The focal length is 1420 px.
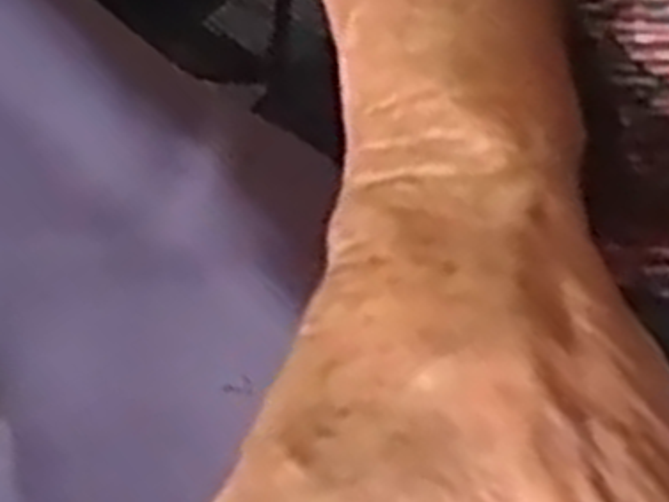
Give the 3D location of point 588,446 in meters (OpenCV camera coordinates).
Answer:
(0.028, 0.022, 0.167)

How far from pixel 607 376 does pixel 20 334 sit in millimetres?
135

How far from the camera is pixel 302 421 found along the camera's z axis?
6.75 inches

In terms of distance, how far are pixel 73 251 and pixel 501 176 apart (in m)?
0.12

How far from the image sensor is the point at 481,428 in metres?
0.17

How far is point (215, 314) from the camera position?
0.28 m

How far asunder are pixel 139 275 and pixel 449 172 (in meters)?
0.10

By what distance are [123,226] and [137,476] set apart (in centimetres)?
5.5

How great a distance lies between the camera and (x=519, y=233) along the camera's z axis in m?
0.18

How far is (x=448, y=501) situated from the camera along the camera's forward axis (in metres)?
0.16

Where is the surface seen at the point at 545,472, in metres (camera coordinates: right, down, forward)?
(0.023, 0.024, 0.164)

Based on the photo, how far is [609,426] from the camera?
170mm

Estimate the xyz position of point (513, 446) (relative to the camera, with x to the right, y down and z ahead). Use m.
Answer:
(0.020, 0.022, 0.165)

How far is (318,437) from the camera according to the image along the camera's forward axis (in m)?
0.17

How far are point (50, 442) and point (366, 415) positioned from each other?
109 mm

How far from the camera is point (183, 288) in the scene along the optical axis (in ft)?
0.92

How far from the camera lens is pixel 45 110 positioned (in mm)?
307
